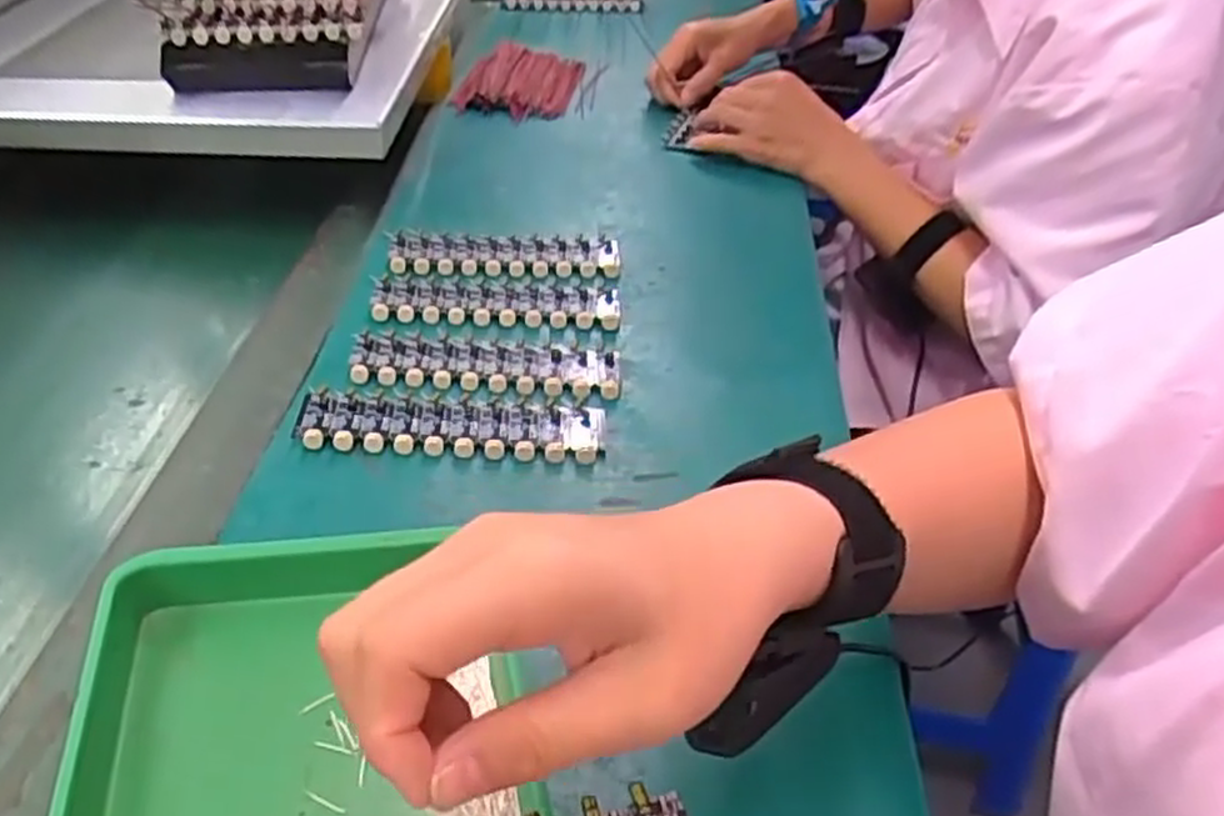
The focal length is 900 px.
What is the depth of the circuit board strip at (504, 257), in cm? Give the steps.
Endpoints: (388, 253), (621, 255)
Physical span ≈ 15.9 cm
Apparent span = √((621 − 388)² + (255 − 253)²) = 233 px
Depth = focal length × physical span / apparent span = 900 × 15.9 / 233 = 61.4 cm
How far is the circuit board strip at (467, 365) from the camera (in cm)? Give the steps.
Endpoints: (348, 357), (621, 376)
Physical span ≈ 15.8 cm
Apparent span = √((621 − 348)² + (376 − 357)²) = 274 px
Depth = focal length × physical span / apparent span = 900 × 15.8 / 274 = 51.9 cm
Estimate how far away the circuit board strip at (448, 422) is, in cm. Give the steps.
Endpoints: (298, 418), (604, 437)
Physical span ≈ 16.4 cm
Apparent span = √((604 − 298)² + (437 − 418)²) = 307 px
Depth = focal length × physical span / apparent span = 900 × 16.4 / 307 = 48.1 cm
